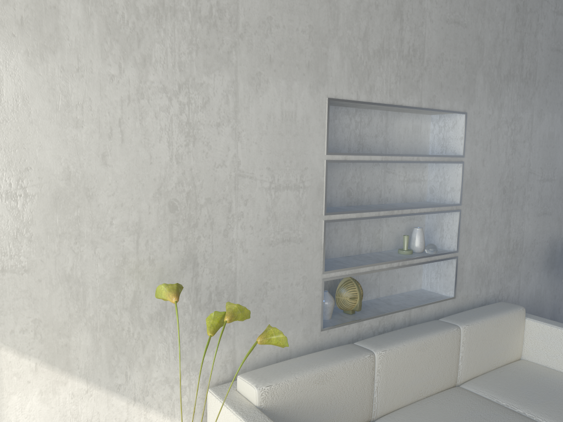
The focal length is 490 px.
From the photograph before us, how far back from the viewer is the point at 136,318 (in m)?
1.62

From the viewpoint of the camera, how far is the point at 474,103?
2.54 metres

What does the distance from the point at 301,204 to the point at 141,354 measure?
2.68 feet

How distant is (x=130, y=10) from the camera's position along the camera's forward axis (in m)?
1.50

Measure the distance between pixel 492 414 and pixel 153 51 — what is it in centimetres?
193

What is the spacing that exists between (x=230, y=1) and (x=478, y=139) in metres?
1.56

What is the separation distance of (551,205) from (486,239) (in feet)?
2.35

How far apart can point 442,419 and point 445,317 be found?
57 centimetres

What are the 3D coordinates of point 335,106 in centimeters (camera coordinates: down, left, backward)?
(-49, -25, -229)

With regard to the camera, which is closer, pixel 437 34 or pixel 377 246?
pixel 437 34

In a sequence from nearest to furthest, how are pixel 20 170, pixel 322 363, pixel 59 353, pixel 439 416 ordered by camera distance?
pixel 20 170
pixel 59 353
pixel 322 363
pixel 439 416

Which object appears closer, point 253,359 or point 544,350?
point 253,359

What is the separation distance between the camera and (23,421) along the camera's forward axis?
1457 mm

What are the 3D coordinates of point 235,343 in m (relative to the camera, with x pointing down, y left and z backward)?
(0.50, 0.17, -1.86)

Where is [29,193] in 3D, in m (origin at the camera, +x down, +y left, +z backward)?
(-0.05, 0.72, -1.40)

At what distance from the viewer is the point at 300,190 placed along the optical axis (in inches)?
76.9

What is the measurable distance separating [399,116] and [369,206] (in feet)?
1.74

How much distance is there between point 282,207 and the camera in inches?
75.4

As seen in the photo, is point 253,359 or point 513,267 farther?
point 513,267

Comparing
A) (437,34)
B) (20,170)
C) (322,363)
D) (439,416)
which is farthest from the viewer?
(437,34)

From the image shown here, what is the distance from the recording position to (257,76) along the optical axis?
1785mm

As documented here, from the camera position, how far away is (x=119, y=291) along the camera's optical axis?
1580 millimetres

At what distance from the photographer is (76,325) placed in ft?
4.96
